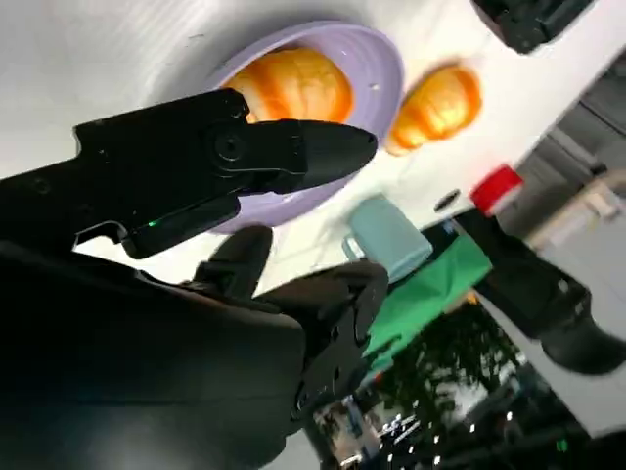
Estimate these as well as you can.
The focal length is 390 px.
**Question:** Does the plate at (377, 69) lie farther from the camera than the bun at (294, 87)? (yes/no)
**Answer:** yes

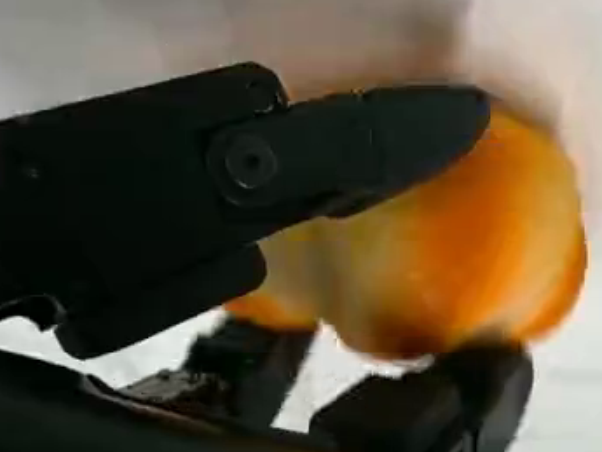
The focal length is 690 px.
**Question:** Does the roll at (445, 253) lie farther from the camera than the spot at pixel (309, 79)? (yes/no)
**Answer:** no

